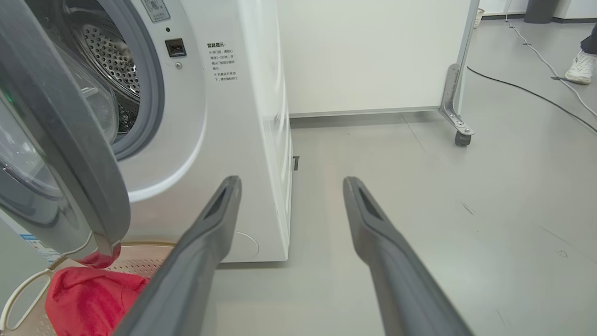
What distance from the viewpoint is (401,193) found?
76.3cm

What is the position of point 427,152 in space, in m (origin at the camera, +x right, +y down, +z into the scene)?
(0.439, -0.051, 0.919)

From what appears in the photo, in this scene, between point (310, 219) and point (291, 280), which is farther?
point (310, 219)

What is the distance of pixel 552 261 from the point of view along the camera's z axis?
0.553 meters

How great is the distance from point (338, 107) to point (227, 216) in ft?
3.221

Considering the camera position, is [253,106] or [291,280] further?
[291,280]

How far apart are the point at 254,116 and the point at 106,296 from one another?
382 millimetres

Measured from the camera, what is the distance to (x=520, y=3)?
2.697 meters

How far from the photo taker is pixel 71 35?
0.650 m

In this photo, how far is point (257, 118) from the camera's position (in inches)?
14.15

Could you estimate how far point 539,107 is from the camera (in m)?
1.140

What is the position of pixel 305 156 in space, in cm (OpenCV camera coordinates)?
(2.4, -4.4, 95.5)

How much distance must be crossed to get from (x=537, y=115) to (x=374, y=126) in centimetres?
65.2

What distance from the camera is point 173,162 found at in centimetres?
41.8

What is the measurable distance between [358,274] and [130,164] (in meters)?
0.496

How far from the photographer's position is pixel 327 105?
1016 mm

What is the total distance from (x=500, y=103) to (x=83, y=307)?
154.9 cm

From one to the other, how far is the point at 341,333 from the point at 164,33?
548 millimetres

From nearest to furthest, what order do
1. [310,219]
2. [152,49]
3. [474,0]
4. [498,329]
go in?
[152,49] → [498,329] → [310,219] → [474,0]

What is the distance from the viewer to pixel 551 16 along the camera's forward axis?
93.84 inches

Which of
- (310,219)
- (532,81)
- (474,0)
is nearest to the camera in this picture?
(310,219)

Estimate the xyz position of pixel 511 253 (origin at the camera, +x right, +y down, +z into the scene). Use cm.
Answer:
(46.7, 18.8, 57.7)

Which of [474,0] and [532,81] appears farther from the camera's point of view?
[532,81]
